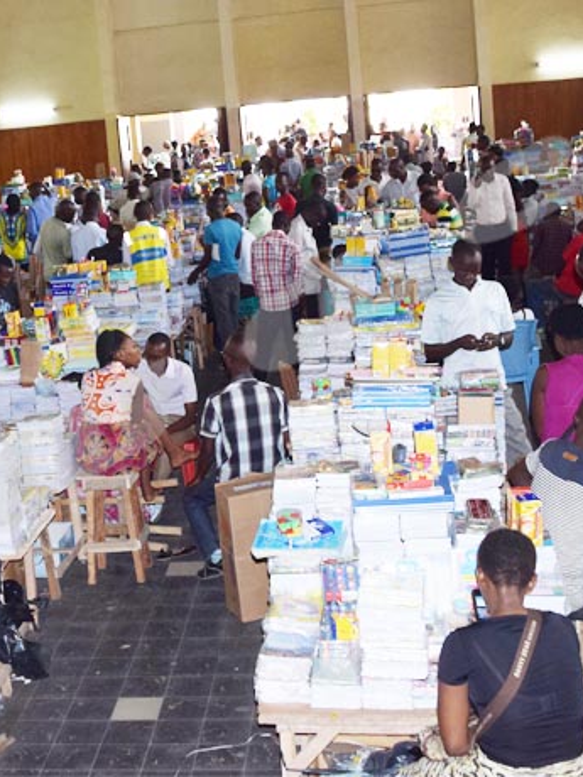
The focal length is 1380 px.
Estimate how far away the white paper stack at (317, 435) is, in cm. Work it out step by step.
Edges: (312, 401), (312, 463)
True size ~ 32.6 cm
Size in the image = 463 - 401 = 62 px
Distance from the camera = focal length * true size / size in the image = 1380 * 32.6 / 62 = 725.6 cm
